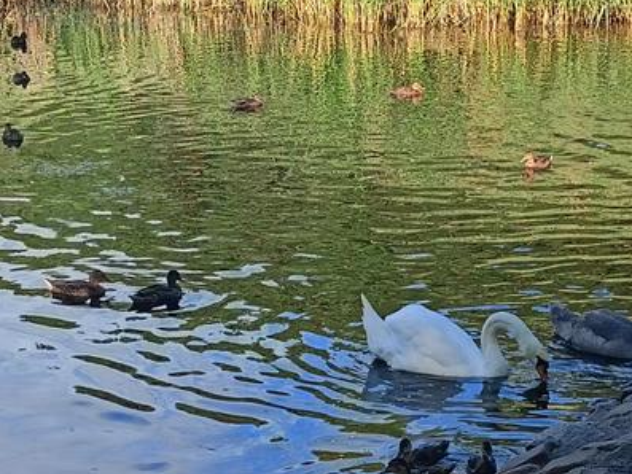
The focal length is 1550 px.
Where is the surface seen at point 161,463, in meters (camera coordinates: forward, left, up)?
(8.66, 0.86, -1.27)

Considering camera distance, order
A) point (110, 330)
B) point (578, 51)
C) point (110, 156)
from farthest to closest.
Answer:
point (578, 51) → point (110, 156) → point (110, 330)

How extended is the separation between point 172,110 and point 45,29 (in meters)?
10.7

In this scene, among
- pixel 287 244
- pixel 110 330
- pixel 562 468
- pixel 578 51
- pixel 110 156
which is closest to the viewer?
pixel 562 468

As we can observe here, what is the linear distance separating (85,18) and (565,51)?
37.6 ft

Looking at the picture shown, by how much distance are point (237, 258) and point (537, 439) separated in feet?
18.0

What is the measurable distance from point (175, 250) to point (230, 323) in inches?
90.7

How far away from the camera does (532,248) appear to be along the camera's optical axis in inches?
511

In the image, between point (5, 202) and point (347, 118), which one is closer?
point (5, 202)

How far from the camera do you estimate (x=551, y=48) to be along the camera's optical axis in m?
24.8

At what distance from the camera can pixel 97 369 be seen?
10346mm

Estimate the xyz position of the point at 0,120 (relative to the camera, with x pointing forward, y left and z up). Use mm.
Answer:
(20397, 4110, 1524)

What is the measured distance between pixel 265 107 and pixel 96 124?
234 cm

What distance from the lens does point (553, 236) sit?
13.4 meters

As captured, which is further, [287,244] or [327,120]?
[327,120]

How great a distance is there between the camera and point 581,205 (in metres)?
14.5

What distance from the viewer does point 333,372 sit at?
10095 millimetres

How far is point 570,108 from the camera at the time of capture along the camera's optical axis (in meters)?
19.5

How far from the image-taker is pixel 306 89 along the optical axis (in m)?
21.9

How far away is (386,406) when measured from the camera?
31.3ft

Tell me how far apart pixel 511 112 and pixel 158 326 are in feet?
30.8

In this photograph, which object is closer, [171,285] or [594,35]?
[171,285]

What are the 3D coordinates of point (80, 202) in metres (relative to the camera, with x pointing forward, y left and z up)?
(15.38, 2.32, 0.34)
